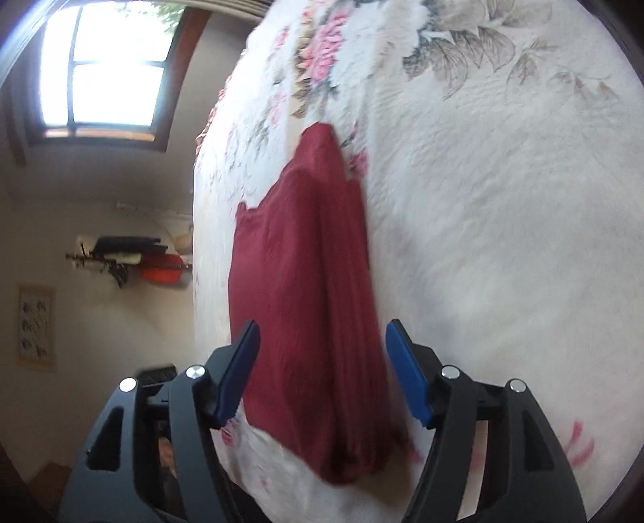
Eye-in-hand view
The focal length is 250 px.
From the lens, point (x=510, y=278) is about 0.101 meters away.
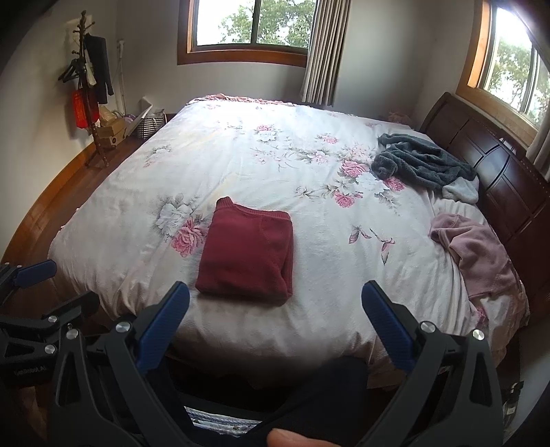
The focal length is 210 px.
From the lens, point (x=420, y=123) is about 1.565 meters away.
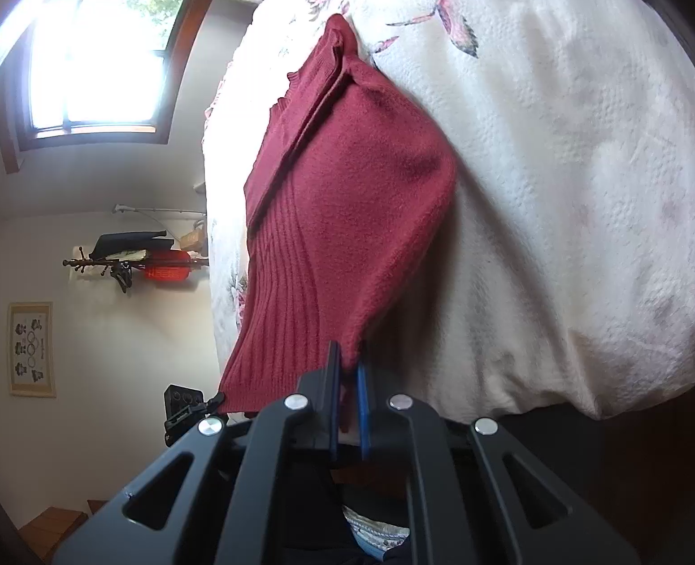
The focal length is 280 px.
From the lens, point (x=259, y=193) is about 0.514 meters away.
